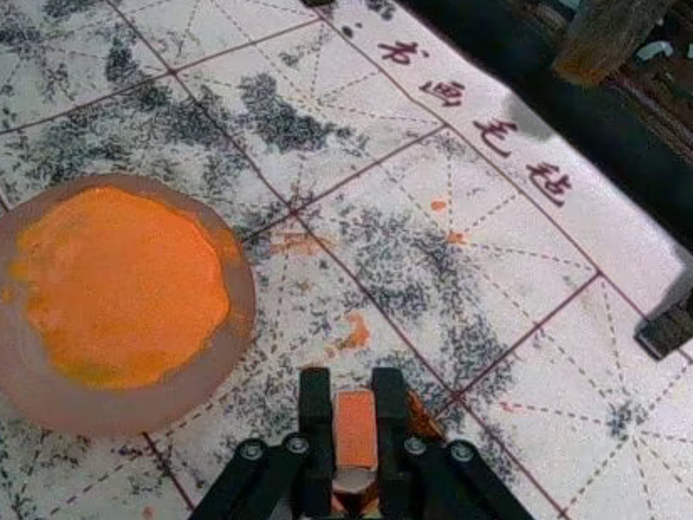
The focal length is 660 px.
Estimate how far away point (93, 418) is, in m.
0.206
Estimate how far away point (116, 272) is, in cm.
23.4
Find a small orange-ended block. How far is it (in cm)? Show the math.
Pixel: (354, 406)
Opposite edges: (355, 391), (355, 467)
Apparent size = 467 - 391 = 76 px
Actual size ≈ 1.6 cm
Distance = focal length * actual size / apparent size = 660 * 1.6 / 76 = 13.9 cm
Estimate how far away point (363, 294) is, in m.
0.266
